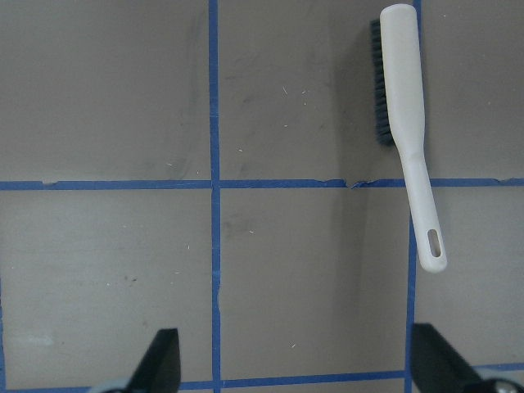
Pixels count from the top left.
For alignment with the brush at pixel (405, 106), what lateral step should the arm take? -> Right by 13.2 centimeters
how much further forward from the jaw tips to the brush at pixel (405, 106) -> 24.7 centimeters
In the camera's picture, would you move the gripper up or down to point at the brush at pixel (405, 106)? -> Up
